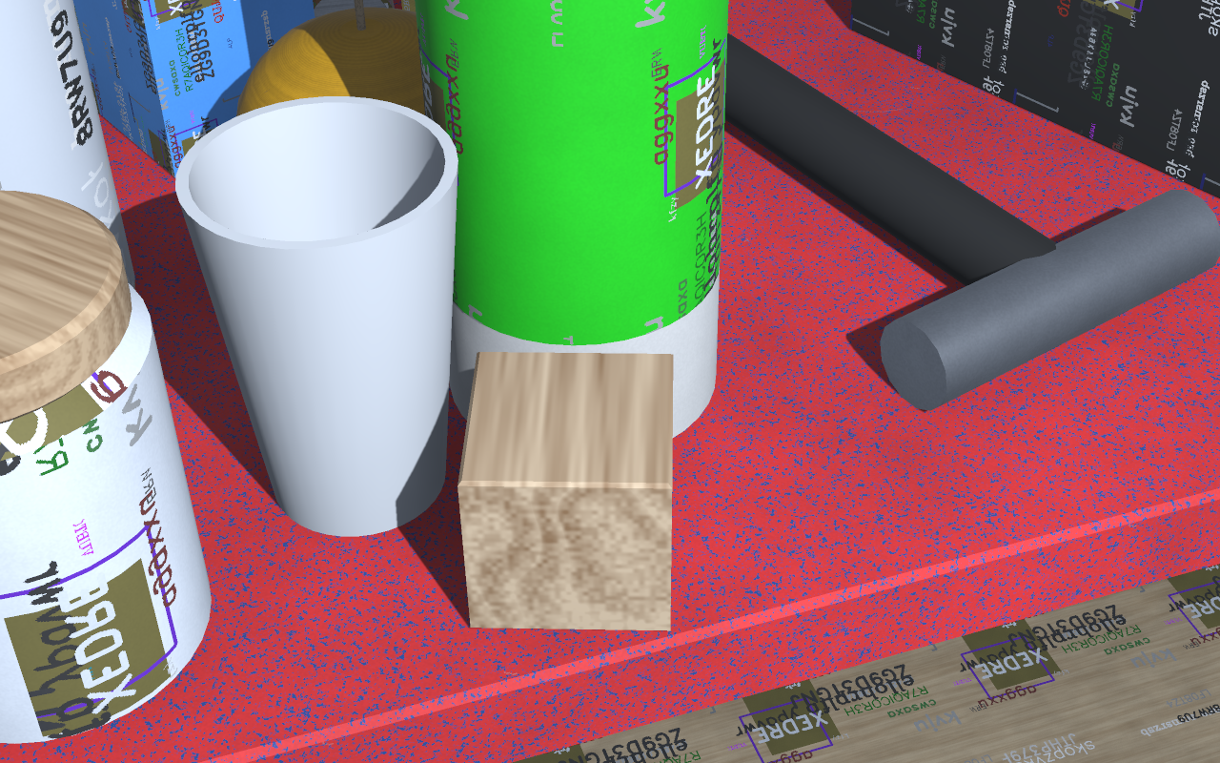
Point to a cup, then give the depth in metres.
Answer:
(335,305), 0.404 metres

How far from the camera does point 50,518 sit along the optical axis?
0.37 meters

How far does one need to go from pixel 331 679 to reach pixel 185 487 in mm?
57

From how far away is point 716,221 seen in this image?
1.520 feet

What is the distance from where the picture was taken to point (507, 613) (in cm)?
43.1

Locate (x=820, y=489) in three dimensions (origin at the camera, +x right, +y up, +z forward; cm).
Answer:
(5.5, -2.9, 47.2)

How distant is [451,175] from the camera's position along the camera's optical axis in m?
0.41

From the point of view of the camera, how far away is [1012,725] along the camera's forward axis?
152.2cm

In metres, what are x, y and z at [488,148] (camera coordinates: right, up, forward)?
(-0.029, 0.055, 0.425)

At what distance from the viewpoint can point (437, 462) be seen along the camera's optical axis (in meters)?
0.46

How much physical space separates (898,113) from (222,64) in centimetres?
22.9

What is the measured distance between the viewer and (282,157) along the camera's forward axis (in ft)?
1.46

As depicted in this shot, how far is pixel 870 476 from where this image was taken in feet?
1.56

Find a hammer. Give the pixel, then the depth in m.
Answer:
(968, 240), 0.523 m

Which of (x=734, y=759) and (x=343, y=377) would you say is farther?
(x=734, y=759)

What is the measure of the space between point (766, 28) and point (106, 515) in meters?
0.37

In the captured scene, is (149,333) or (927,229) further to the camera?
(927,229)

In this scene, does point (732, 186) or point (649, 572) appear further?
point (732, 186)

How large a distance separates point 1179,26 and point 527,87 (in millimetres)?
249
